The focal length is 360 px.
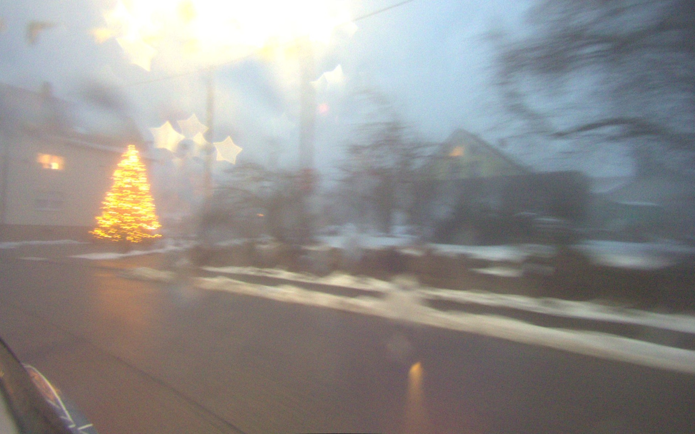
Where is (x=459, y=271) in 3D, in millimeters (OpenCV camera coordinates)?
(2241, 1026, 6874)

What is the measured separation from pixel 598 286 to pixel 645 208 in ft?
5.10

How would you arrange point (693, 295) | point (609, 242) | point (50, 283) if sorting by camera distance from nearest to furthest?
point (693, 295) → point (609, 242) → point (50, 283)

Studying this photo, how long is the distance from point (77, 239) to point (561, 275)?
1289 inches

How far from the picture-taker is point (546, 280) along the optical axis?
601cm

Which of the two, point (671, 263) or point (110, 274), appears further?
point (110, 274)

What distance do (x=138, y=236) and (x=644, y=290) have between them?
20058mm

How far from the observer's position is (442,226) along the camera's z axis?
13.6m

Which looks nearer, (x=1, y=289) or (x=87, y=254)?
(x=1, y=289)

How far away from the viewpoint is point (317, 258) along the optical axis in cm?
922

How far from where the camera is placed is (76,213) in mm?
27958

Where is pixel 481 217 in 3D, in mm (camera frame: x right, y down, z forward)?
(4866, 77, 12550)

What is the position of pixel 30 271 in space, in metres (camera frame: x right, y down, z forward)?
(-9.83, 1.69, 11.38)

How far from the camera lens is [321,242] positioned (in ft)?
35.2

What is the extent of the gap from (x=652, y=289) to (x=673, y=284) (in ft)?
0.80

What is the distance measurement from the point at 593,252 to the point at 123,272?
11464 mm

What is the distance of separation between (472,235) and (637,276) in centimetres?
762

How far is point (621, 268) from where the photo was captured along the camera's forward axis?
17.9 feet

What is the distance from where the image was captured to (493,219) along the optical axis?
12.8 meters

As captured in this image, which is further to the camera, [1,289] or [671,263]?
[1,289]

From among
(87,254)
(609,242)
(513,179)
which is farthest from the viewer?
(87,254)

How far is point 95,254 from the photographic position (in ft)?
57.3

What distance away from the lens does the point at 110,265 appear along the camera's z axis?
510 inches
